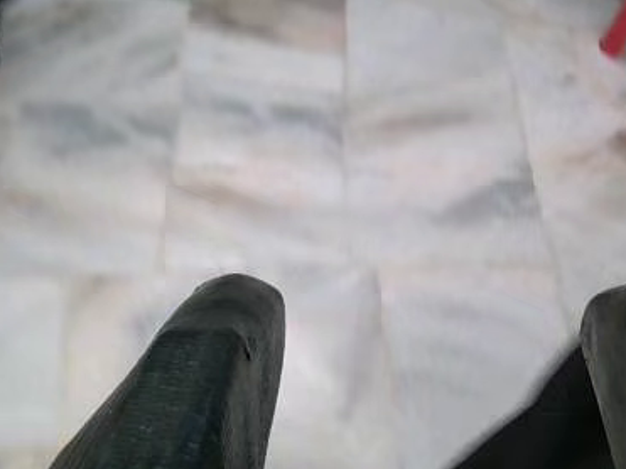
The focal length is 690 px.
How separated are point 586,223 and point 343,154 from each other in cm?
40.7

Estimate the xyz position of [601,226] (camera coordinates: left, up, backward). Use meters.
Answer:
(-0.461, 0.012, -1.051)

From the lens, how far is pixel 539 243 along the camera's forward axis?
102.6 cm

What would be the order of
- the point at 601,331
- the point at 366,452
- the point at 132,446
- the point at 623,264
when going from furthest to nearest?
the point at 623,264 → the point at 366,452 → the point at 601,331 → the point at 132,446

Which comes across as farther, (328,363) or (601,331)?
(328,363)

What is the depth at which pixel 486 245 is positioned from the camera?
1.021 m

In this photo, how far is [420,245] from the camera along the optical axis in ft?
3.344

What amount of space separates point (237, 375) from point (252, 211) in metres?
0.987

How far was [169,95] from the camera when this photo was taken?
47.46 inches

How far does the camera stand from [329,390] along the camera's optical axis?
0.881m

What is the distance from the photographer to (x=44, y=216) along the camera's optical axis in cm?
103.9

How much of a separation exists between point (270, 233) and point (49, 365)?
1.127 feet

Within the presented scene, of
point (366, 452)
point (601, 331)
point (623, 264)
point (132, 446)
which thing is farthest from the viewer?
point (623, 264)

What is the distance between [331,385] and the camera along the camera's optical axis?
886 mm

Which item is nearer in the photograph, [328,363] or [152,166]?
[328,363]

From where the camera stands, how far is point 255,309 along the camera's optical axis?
0.086 metres

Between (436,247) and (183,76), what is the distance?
546 millimetres

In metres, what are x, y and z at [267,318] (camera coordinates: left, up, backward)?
(0.006, -0.011, -0.088)

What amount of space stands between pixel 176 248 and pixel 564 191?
0.620 meters

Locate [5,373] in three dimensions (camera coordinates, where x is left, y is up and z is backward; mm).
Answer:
(382, -176, -896)

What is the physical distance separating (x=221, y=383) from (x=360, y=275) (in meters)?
0.924

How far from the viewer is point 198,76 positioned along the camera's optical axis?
123.5cm
